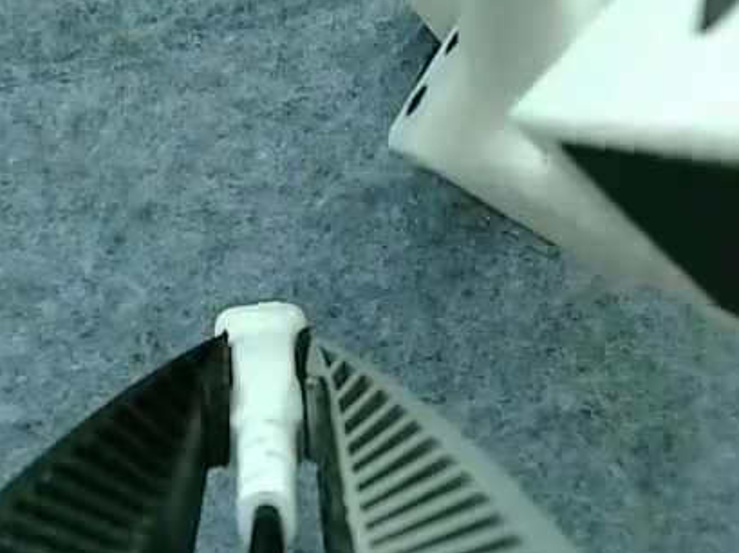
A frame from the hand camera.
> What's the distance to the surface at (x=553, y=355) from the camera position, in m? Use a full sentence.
In this image, the depth of the surface at (x=553, y=355) is roughly 0.194 meters.
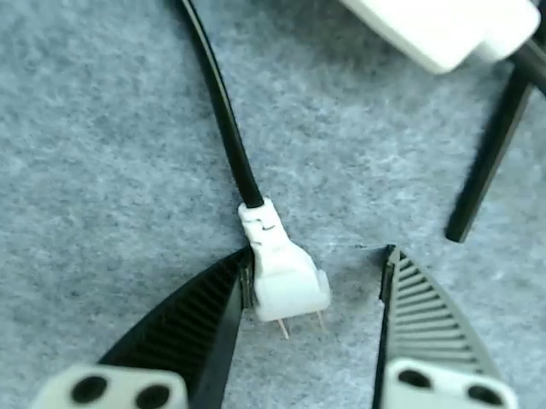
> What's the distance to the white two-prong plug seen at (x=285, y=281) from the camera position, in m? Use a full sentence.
In this image, the depth of the white two-prong plug seen at (x=285, y=281) is roughly 0.121 meters.
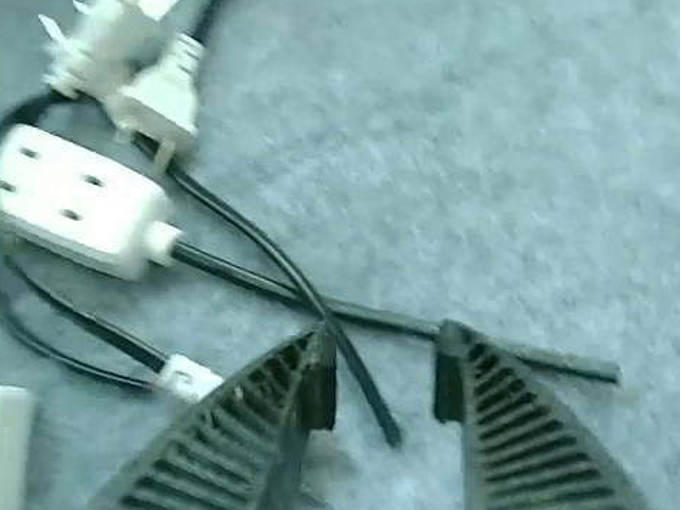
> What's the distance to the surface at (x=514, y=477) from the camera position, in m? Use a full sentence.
In this image, the depth of the surface at (x=514, y=477) is roughly 0.086 meters.
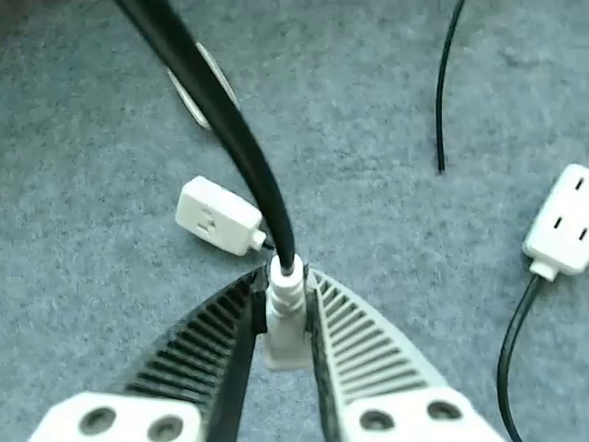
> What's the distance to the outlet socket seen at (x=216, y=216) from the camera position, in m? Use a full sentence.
In this image, the depth of the outlet socket seen at (x=216, y=216) is roughly 0.249 meters.
